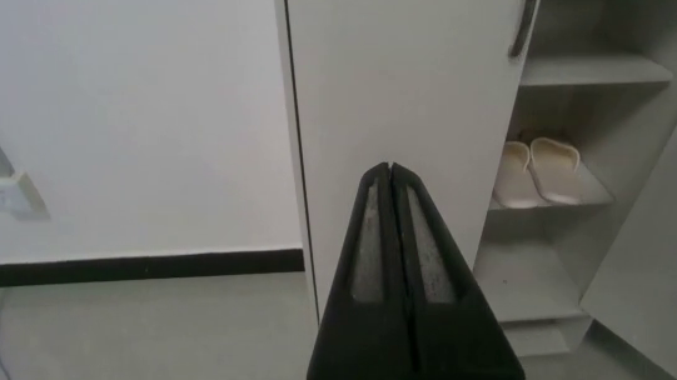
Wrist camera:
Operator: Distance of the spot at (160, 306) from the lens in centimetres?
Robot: around 83.7 cm
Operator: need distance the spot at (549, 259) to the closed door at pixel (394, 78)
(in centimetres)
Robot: around 54.4 cm
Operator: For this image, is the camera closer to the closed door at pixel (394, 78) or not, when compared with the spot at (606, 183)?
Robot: yes
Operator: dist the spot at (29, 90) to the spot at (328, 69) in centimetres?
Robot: around 53.4 cm
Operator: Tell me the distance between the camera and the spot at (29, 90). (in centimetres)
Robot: around 64.4 cm
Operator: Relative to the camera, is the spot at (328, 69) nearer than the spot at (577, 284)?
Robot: yes
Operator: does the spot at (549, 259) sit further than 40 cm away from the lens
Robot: yes
